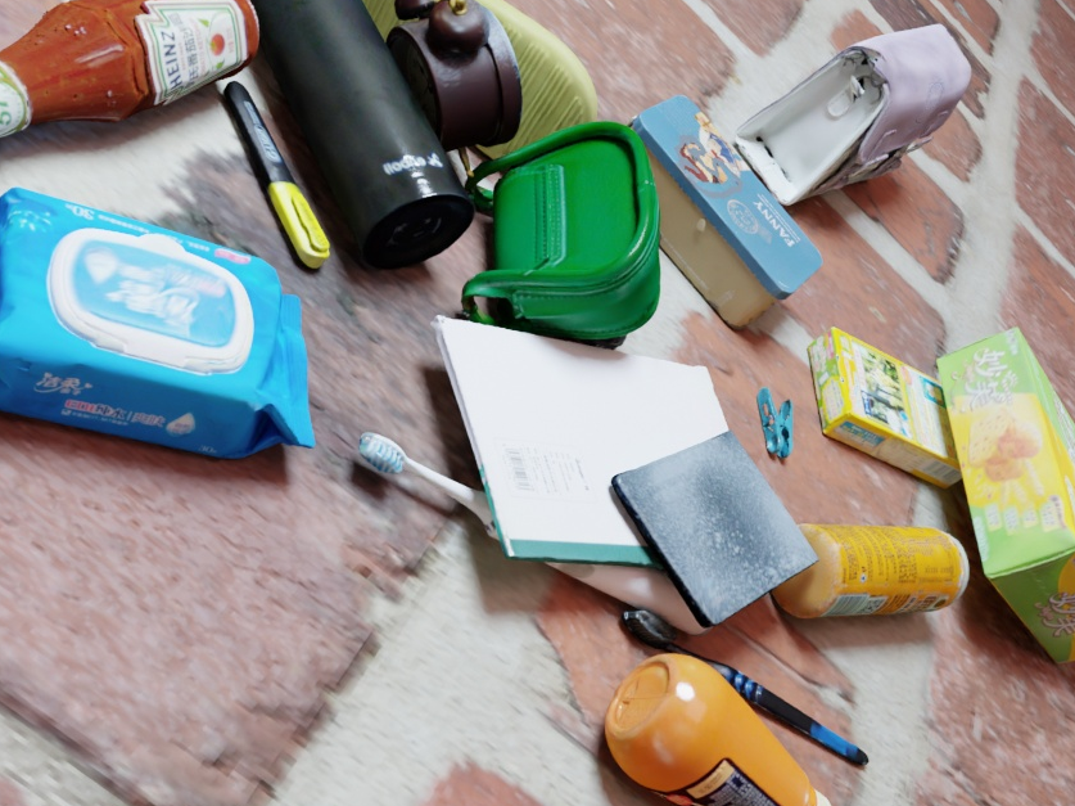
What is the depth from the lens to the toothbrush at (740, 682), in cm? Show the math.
Opposite edges: (621, 614), (867, 757)
True span parallel to the image plane ≈ 16.2 cm
Span in the image = √((867 − 621)² + (757 − 614)²) = 285 px
Focal length ≈ 1180 px
Depth = focal length × true span ÷ span in the image = 1180 × 16.2 ÷ 285 = 67.1 cm
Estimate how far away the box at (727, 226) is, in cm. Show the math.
Opposite edges: (635, 117), (785, 299)
True span parallel to the image plane ≈ 17.4 cm
Span in the image = √((785 − 635)² + (299 − 117)²) = 236 px
Depth = focal length × true span ÷ span in the image = 1180 × 17.4 ÷ 236 = 87.0 cm
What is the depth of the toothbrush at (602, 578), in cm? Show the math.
Opposite edges: (357, 449), (694, 617)
True span parallel to the image plane ≈ 19.8 cm
Span in the image = √((694 − 357)² + (617 − 449)²) = 377 px
Depth = focal length × true span ÷ span in the image = 1180 × 19.8 ÷ 377 = 62.0 cm
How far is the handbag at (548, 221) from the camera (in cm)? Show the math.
Opposite edges: (591, 121), (591, 345)
True span parallel to the image plane ≈ 13.4 cm
Span in the image = 345 − 121 = 224 px
Depth = focal length × true span ÷ span in the image = 1180 × 13.4 ÷ 224 = 70.6 cm
